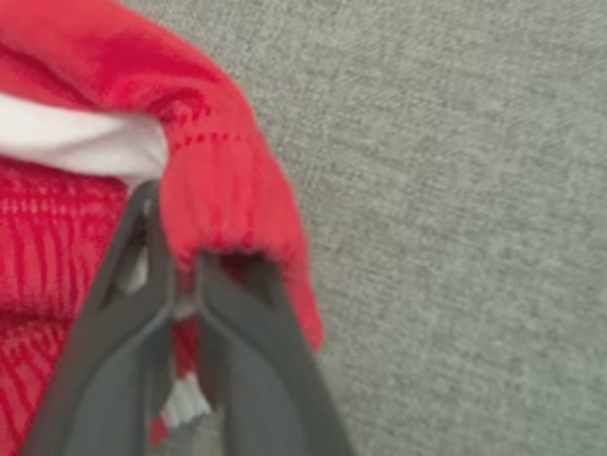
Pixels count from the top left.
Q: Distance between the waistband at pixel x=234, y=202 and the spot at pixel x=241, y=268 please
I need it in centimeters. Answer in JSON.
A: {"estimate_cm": 0.8}
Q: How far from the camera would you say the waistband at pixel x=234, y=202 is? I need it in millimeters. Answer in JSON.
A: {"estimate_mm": 84}
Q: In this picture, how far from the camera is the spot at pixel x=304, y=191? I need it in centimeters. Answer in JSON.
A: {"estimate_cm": 11.7}
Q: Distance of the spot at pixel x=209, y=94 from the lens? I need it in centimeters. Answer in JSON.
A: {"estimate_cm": 9.2}
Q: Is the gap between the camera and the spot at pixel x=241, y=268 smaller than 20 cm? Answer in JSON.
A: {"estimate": true}
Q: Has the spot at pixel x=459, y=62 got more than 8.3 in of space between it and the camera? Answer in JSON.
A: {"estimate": false}
